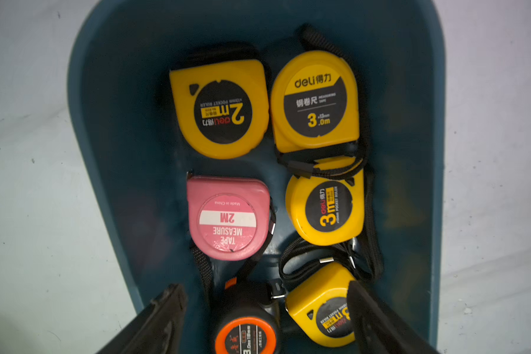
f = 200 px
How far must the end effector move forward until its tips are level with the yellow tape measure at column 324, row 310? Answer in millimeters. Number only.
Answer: 29
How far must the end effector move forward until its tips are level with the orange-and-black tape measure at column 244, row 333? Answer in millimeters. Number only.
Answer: 18
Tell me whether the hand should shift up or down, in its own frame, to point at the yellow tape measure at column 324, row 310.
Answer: down
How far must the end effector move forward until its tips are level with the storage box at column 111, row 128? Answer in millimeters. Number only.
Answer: 36
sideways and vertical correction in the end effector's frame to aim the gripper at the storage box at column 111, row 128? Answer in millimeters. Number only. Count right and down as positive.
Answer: [-73, -64]
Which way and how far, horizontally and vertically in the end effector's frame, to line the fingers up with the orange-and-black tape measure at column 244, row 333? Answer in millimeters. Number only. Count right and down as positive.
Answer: [-9, 70]
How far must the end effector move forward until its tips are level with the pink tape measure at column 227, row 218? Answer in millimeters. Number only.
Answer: 53
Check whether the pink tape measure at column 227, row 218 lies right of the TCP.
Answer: No
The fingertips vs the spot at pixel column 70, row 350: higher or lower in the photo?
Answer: Higher
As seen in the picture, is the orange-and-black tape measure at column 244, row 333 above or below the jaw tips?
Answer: Below
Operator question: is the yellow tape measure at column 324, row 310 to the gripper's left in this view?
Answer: No
